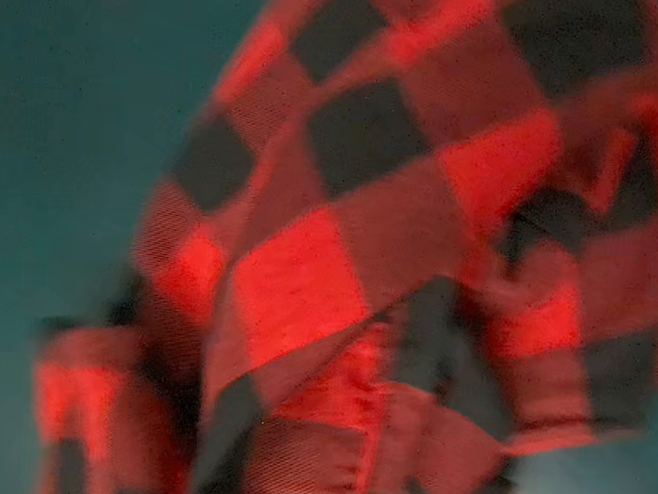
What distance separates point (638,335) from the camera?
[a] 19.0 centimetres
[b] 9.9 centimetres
[a] 19.0 centimetres
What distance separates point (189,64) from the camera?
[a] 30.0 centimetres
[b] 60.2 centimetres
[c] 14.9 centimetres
[a] 30.0 centimetres
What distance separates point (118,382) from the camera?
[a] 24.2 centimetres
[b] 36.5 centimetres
[a] 24.2 centimetres
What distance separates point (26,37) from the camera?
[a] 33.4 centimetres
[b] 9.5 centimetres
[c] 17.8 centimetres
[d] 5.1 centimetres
[a] 33.4 centimetres
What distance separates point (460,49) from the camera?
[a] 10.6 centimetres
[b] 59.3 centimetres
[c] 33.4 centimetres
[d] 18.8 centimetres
[d] 18.8 centimetres
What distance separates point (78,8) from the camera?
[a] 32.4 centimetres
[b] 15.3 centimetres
[a] 32.4 centimetres
